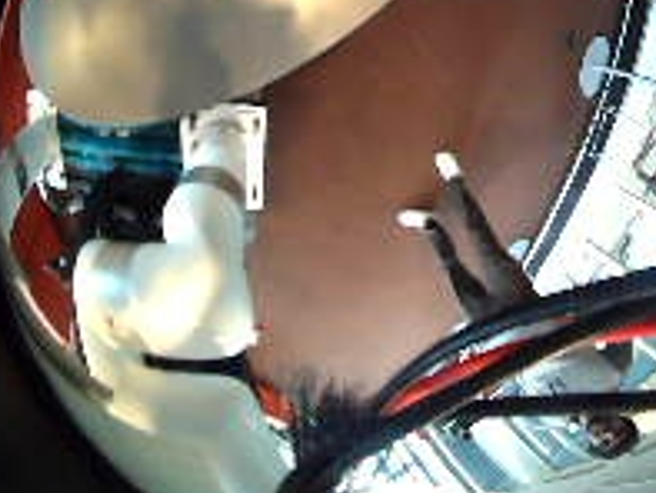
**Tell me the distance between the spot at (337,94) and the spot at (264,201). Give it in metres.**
0.65 m or so.

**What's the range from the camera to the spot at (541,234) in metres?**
Roughly 2.30 m from the viewpoint.

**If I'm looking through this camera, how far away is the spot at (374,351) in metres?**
Looks like 2.91 m.

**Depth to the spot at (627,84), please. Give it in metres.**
Somewhere near 0.74 m.

